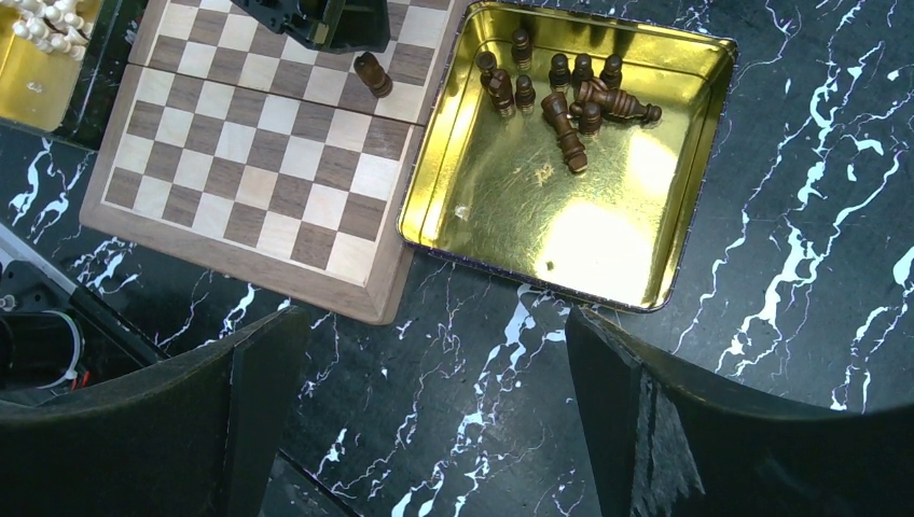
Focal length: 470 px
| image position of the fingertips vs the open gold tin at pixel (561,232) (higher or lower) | lower |
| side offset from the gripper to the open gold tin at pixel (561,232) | right by 0.081 m |
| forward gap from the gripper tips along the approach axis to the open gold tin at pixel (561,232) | 0.142 m |
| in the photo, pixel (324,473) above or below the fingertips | below |
